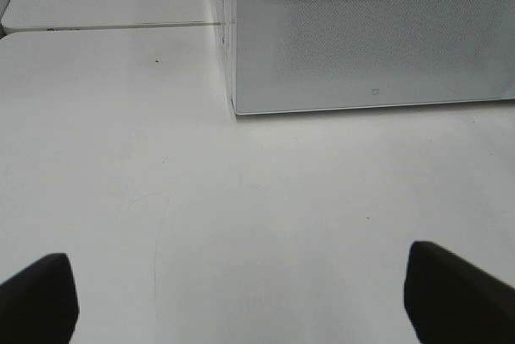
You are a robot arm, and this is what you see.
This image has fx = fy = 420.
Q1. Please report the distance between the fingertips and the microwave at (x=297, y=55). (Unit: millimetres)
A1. 421

